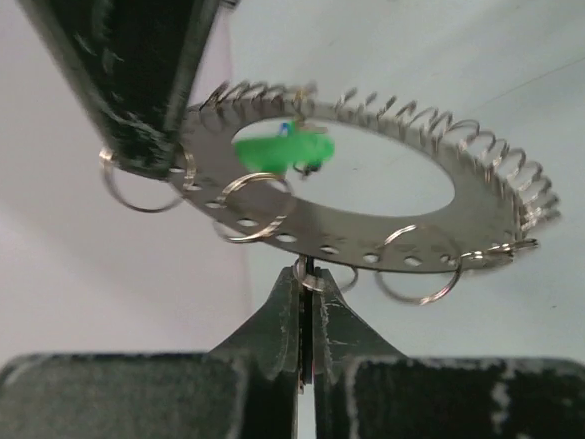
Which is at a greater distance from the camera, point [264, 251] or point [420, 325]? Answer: point [264, 251]
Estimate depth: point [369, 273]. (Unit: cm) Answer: approximately 51.3 centimeters
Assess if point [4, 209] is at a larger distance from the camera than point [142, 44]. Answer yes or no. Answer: yes
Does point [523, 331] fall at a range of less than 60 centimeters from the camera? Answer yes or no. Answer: yes
